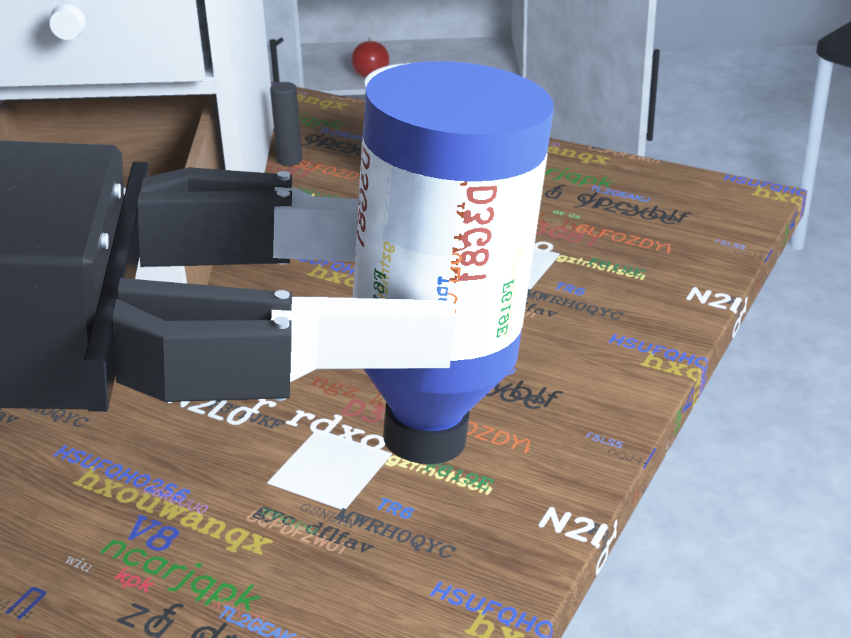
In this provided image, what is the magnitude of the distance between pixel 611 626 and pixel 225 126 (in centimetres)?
109.5

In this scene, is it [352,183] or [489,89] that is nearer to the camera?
[489,89]

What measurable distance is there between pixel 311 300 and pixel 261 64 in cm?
91.8

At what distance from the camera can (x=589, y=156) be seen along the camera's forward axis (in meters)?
1.282

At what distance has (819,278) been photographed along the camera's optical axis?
266.3 centimetres

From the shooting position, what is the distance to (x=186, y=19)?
3.396 feet

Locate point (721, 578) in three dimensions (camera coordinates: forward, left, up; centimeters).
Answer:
(196.4, -45.1, -39.6)

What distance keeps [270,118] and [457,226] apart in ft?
3.205

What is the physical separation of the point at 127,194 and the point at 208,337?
0.099m

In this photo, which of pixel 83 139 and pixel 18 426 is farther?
pixel 83 139

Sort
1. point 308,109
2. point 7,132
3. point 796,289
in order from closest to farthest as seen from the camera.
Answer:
1. point 7,132
2. point 308,109
3. point 796,289

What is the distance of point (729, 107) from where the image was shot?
132.32 inches

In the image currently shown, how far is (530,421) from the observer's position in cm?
93.4

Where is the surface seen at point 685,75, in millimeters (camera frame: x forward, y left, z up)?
(3538, -713, 669)

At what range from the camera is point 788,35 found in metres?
3.674

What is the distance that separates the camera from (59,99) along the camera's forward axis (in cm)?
114.4

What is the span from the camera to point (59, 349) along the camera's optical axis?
384mm
